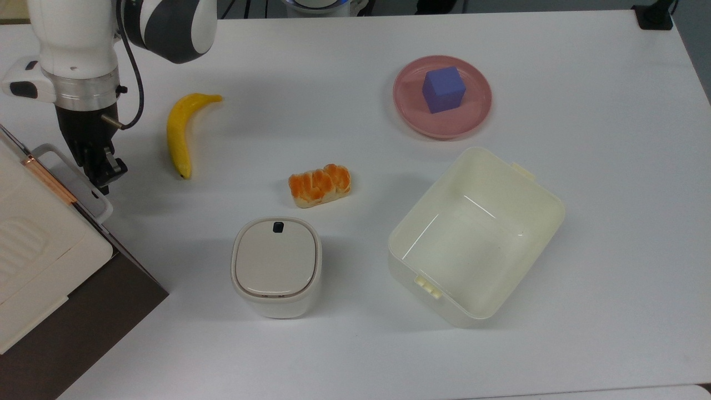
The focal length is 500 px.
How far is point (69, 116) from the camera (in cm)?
63.1
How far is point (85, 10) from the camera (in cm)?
54.4
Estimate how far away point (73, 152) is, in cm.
73.3
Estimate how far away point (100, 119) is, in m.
0.65
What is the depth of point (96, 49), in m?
0.58
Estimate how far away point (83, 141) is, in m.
0.66
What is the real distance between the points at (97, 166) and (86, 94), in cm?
13.6
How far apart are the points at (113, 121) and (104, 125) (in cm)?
1.6
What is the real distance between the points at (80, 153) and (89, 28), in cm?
21.7
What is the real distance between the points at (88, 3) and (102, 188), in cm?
30.0
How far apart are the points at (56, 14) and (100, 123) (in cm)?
15.4
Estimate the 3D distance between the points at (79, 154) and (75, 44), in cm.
20.2
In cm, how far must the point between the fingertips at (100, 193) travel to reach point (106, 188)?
2.5
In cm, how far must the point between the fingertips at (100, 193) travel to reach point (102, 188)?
2.8
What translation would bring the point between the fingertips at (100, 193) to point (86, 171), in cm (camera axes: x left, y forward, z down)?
0.0, -3.8, -3.2
